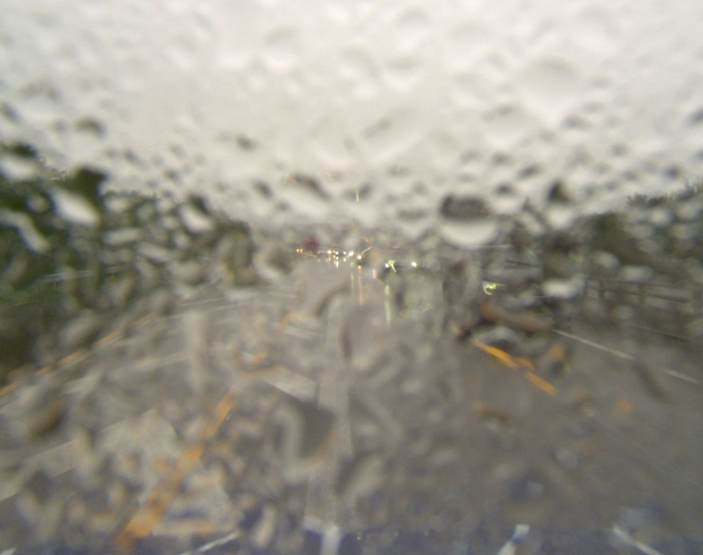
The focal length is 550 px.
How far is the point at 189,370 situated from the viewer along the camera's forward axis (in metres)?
7.80

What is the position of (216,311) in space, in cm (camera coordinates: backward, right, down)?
(-1538, -382, 95)

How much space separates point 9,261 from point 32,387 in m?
22.3

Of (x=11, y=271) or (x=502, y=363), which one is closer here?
(x=502, y=363)

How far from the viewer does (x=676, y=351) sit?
334 inches

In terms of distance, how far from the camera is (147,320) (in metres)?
13.7

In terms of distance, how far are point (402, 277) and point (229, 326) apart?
695 inches

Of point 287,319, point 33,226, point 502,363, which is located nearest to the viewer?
point 502,363

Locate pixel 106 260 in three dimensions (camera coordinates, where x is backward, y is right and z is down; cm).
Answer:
(-4300, -1955, -136)

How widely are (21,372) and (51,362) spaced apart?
63 cm

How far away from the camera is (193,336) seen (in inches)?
433

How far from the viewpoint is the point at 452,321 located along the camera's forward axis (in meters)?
12.6

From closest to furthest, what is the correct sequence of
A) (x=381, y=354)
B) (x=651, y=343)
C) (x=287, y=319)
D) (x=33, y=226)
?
(x=381, y=354) < (x=651, y=343) < (x=287, y=319) < (x=33, y=226)

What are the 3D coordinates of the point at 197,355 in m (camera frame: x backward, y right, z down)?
(-8.78, -2.48, 1.25)

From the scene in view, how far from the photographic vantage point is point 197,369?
7.80 m

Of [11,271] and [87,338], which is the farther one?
[11,271]

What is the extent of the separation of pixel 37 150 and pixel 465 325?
32.6m

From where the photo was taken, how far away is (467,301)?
1116 cm

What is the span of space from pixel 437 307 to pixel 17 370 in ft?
33.4

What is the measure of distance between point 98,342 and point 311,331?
411 cm

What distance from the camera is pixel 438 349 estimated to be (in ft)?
29.8

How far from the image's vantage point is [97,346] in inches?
394

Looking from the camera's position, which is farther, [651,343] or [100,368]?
[651,343]
